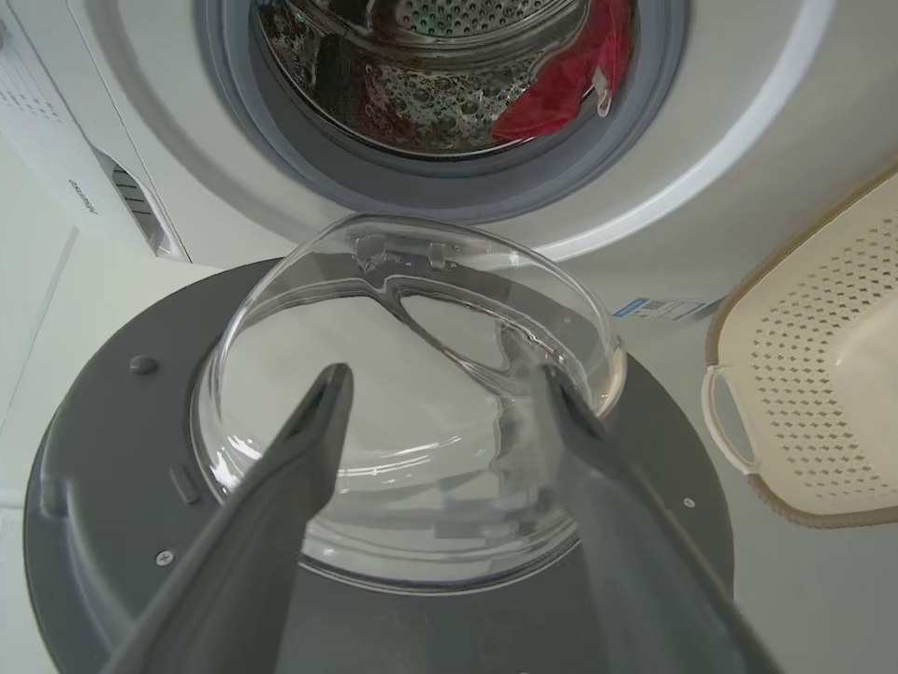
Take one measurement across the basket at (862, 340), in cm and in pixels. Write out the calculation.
Actual size: about 24.9 cm
Edge pixels: (862, 190), (862, 524)
Size in pixels = 524 - 190 = 334 px
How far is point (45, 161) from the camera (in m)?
0.36
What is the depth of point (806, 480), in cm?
37.8
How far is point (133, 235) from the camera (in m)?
0.44
